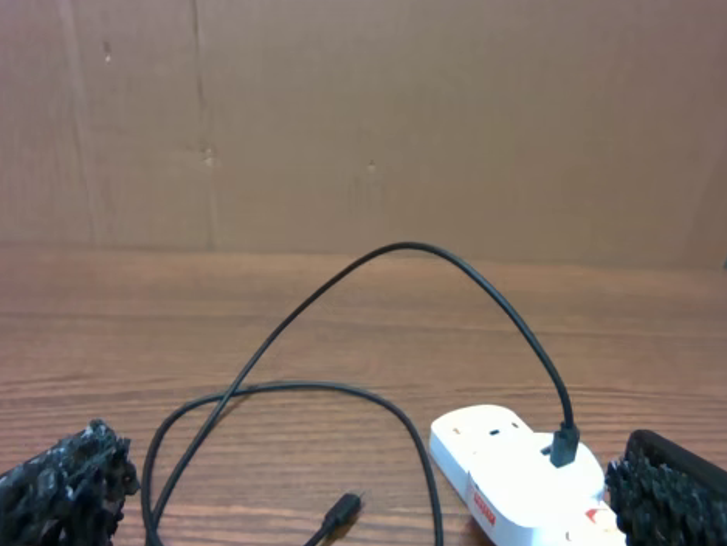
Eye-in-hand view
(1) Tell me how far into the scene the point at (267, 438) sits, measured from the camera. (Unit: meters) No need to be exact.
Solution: 0.35m.
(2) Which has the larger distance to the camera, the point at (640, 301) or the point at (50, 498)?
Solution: The point at (640, 301).
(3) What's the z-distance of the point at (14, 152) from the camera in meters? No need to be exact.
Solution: 0.59m.
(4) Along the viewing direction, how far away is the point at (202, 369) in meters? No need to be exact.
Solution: 0.42m.
